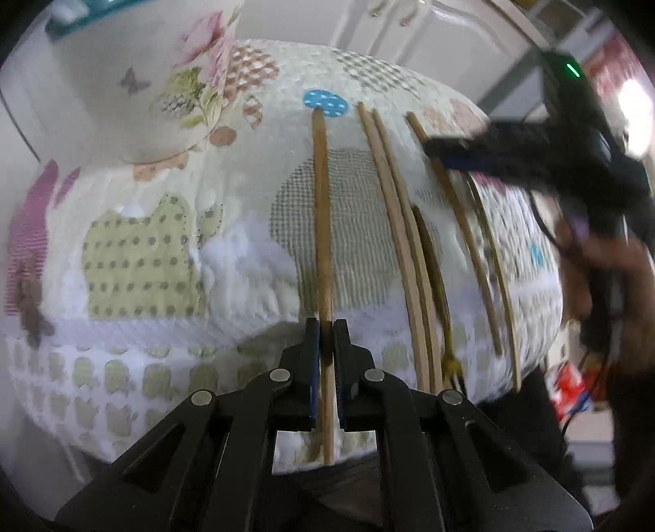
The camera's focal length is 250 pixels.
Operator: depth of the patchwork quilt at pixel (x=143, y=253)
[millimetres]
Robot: 112 mm.
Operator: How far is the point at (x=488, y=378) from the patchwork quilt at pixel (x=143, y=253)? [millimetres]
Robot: 244 mm.
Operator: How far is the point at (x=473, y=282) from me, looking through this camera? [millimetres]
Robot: 169 mm.
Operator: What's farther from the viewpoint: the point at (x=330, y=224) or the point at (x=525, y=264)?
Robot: The point at (x=525, y=264).
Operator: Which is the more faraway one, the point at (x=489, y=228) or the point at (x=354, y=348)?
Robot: The point at (x=489, y=228).
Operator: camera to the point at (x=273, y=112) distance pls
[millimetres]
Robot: 166 mm.
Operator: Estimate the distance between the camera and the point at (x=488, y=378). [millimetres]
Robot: 148 mm.
